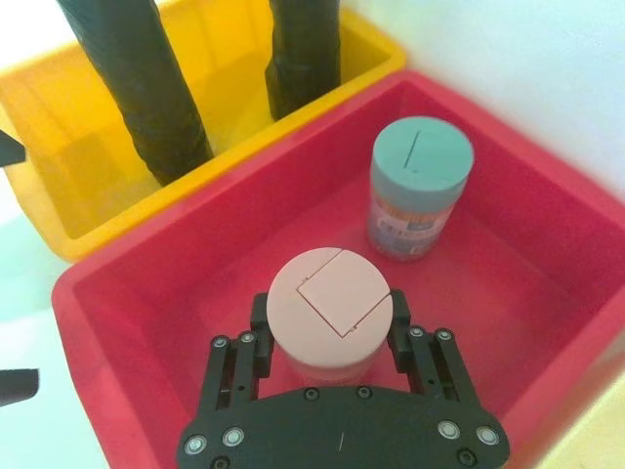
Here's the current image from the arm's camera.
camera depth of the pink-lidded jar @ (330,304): 15.2 centimeters.
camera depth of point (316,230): 26.1 centimeters.
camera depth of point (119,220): 19.6 centimeters.
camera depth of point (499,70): 22.0 centimeters.
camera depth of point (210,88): 33.0 centimeters.
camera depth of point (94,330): 16.9 centimeters.
